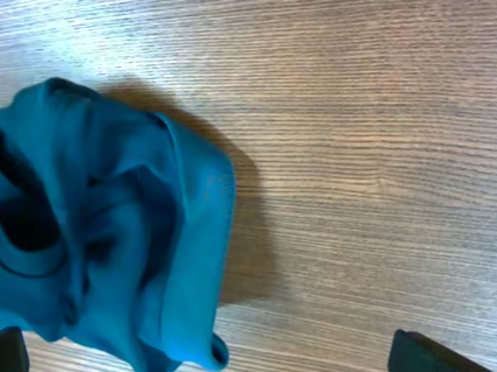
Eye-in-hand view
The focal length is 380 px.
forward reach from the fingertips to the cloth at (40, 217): 140 millimeters
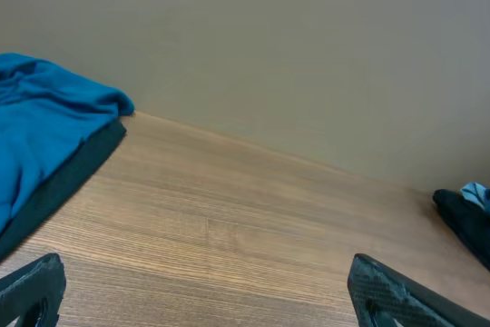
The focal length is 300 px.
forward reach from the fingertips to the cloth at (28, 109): 338 millimeters
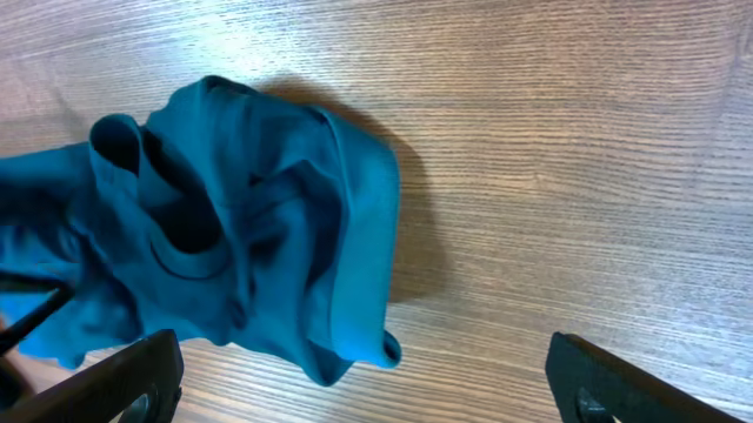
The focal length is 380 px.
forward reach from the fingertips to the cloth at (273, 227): 132 millimeters
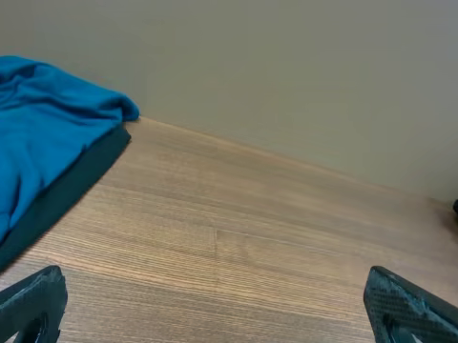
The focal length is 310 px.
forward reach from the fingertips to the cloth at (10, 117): 317 millimeters
